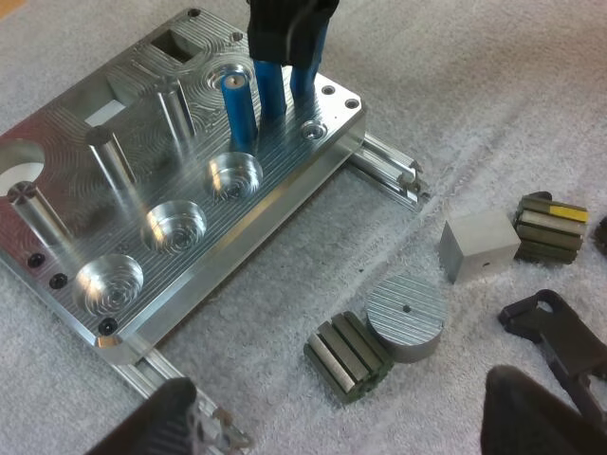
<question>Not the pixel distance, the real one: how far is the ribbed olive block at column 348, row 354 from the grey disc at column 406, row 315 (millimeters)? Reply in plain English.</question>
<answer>Best guess: 46mm.</answer>
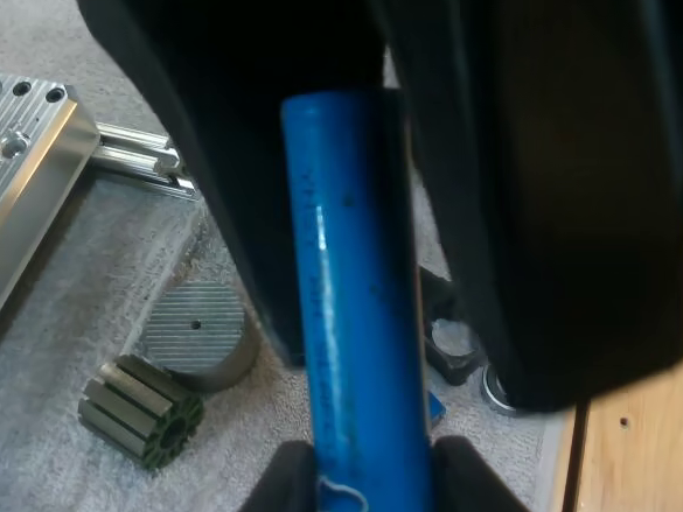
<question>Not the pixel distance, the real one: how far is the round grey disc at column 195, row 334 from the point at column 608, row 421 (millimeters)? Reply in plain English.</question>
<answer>Best guess: 191mm.</answer>
